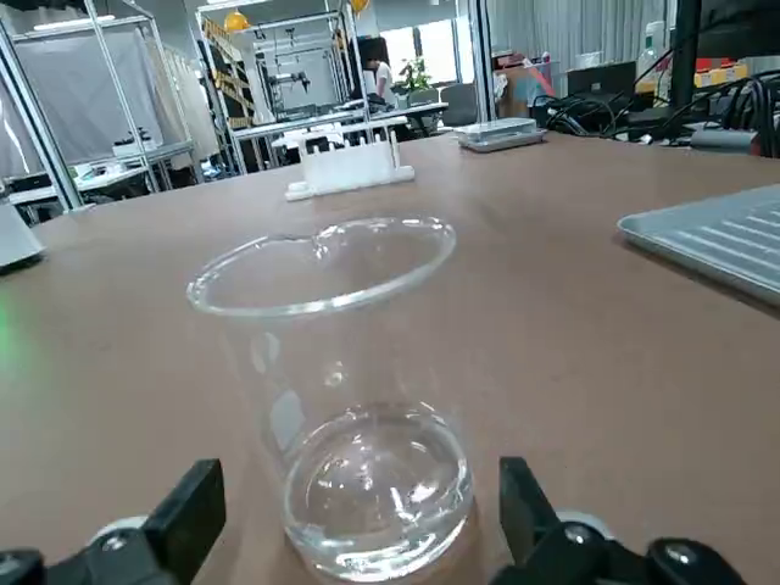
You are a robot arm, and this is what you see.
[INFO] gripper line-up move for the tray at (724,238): right: 10 inches, up: 3 inches
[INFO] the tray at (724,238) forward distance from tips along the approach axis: 8 inches
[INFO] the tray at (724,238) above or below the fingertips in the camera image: above
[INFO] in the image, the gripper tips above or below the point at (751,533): above
